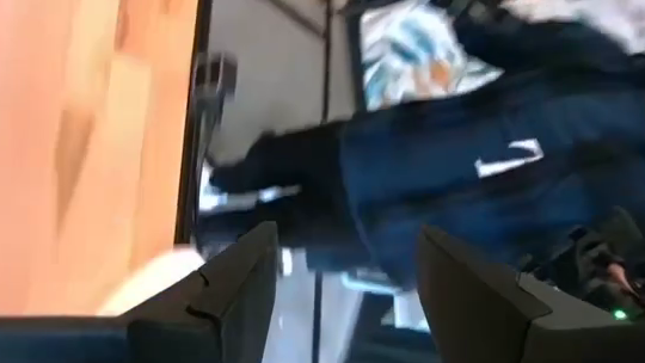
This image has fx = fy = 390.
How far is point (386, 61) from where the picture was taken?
I'd estimate 226.7 cm.
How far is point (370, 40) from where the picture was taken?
I'd estimate 231.6 cm.
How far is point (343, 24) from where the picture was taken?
I'd estimate 244.4 cm.
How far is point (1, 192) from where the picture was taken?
I'd estimate 29.9 cm.
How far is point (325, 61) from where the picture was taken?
I'd estimate 225.3 cm.
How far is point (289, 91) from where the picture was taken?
I'd estimate 195.3 cm.
